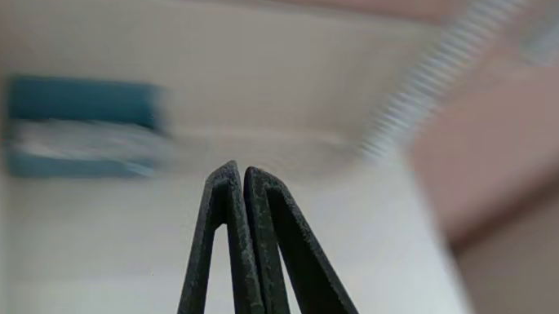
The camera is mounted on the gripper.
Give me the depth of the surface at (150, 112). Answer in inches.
16.0
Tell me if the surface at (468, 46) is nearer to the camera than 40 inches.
yep
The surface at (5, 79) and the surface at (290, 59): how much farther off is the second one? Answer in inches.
2.8
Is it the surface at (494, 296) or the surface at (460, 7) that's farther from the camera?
surface at (494, 296)
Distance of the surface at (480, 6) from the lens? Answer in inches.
15.8
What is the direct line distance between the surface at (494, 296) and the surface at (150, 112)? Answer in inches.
26.8
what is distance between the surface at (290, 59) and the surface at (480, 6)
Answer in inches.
5.4
